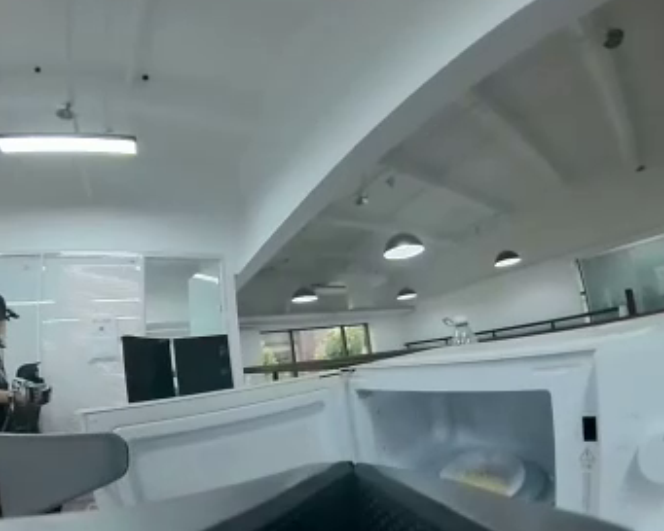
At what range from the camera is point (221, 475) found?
0.952 ft

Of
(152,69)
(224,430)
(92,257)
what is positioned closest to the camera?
(224,430)

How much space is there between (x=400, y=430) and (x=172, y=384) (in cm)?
158.2

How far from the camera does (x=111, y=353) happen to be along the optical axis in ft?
8.584

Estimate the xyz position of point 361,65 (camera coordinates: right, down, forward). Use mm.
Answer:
(156, -1199, 1617)

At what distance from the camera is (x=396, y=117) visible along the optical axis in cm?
141.0

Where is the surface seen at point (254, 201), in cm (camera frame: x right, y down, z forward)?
(-80.1, -67.2, 302.3)

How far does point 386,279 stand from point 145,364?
162.47 inches

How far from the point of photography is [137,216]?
3.056 metres

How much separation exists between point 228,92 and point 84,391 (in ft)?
10.676

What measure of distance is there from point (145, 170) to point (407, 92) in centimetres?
313.7

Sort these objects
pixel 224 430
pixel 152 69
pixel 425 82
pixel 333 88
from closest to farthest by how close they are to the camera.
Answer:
pixel 224 430 < pixel 425 82 < pixel 333 88 < pixel 152 69

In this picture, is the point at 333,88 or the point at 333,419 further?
the point at 333,88

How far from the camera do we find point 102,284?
2756 mm

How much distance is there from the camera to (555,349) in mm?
196

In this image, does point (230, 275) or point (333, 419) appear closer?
point (333, 419)

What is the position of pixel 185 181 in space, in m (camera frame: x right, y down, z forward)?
(-1.756, -1.043, 3.401)

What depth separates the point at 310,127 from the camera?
208.3 cm

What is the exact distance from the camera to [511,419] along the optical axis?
1.395ft

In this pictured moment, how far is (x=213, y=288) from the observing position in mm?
3454

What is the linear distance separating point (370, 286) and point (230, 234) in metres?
2.514

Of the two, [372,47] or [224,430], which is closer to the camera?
[224,430]

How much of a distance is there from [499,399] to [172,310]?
11.661 ft
